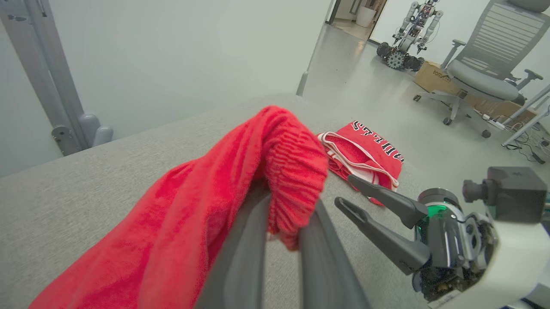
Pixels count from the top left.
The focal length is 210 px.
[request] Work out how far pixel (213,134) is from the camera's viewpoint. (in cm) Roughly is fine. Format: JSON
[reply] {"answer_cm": 39}
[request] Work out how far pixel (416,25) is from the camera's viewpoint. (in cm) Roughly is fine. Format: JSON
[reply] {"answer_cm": 279}
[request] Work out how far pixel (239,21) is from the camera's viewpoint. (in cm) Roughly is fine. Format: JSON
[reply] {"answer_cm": 67}
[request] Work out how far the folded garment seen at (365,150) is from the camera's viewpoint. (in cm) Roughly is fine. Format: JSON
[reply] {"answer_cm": 39}
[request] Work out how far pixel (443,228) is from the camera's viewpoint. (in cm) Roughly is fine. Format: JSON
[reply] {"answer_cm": 19}
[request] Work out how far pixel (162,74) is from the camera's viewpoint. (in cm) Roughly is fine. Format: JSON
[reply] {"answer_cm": 59}
